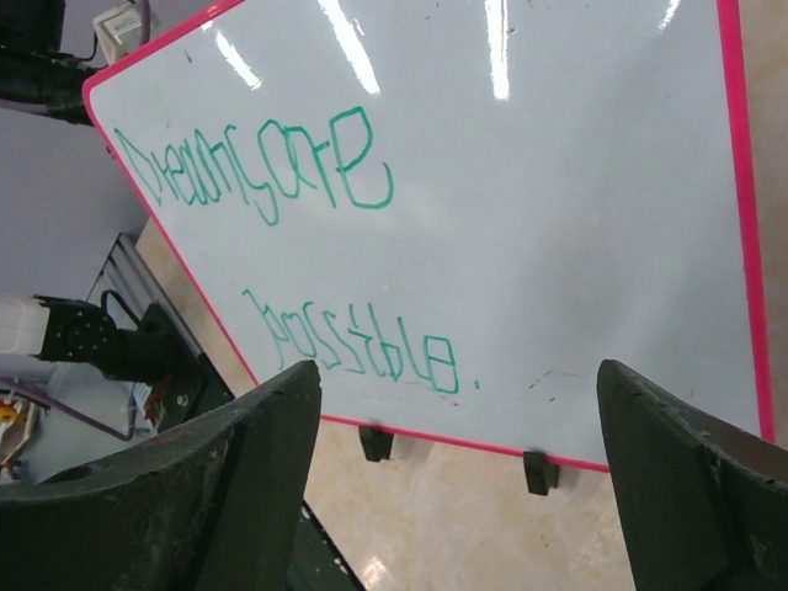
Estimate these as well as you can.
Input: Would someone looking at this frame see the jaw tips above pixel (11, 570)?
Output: Yep
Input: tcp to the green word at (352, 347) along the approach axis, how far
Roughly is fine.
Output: About 14 cm
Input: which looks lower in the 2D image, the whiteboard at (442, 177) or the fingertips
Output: The fingertips
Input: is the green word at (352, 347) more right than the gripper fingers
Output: Nope
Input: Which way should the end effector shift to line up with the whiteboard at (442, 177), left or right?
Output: Left
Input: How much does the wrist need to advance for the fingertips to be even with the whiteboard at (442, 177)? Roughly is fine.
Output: About 13 cm
